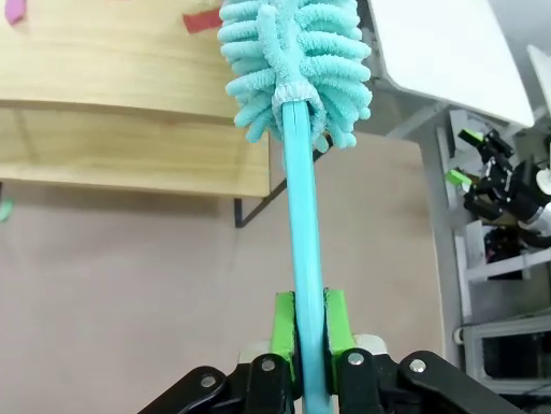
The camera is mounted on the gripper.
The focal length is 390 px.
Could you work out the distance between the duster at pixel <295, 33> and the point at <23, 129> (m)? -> 0.404 m
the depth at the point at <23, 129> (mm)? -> 389 mm
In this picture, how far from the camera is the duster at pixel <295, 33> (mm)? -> 128 mm
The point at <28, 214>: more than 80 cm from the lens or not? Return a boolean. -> false
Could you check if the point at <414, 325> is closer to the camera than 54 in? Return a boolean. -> true
